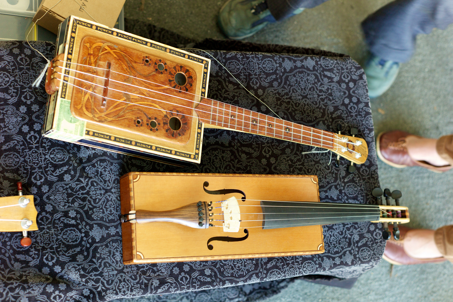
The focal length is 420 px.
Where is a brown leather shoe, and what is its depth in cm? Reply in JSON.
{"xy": [399, 252], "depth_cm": 159.8}
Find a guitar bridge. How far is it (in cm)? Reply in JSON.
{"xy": [106, 86], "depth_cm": 87.7}
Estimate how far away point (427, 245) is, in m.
1.562
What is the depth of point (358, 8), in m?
1.785
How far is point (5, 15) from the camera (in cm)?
106.8
